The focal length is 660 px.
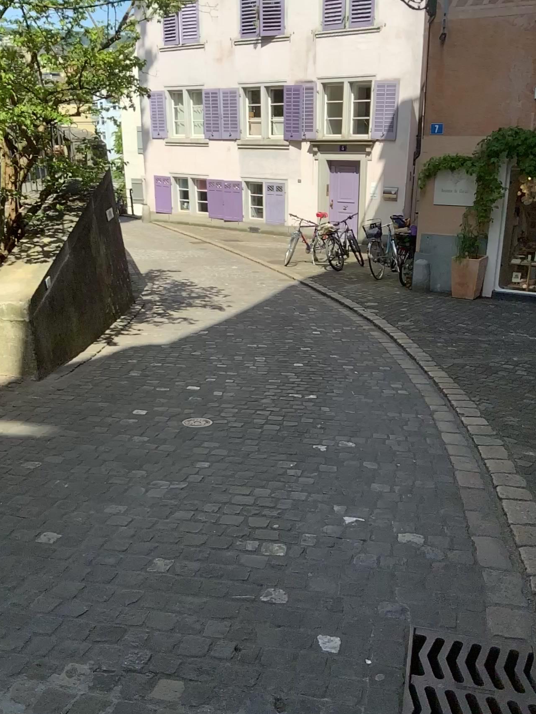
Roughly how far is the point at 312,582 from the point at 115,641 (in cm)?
72

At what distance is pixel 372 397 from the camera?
495 cm

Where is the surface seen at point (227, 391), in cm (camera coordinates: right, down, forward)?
(-30, 26, 500)

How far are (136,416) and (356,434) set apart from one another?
1422 millimetres

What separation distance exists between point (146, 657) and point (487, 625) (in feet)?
3.59

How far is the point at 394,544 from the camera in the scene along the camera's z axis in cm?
268

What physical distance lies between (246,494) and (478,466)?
1.31 meters

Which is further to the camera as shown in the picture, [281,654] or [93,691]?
[281,654]

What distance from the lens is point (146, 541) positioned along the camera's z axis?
2.69 meters

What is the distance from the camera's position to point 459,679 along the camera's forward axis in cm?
194

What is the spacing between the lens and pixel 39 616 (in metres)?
2.20

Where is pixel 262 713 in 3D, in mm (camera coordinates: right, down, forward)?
(-15, 948, 1758)

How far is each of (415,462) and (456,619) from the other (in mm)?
1469

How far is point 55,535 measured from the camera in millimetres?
2725

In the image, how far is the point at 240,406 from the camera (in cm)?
461

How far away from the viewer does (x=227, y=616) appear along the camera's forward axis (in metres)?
2.20

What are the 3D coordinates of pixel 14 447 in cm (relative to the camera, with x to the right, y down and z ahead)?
(-140, 50, 370)

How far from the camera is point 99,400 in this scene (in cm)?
467

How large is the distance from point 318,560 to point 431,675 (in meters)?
0.68
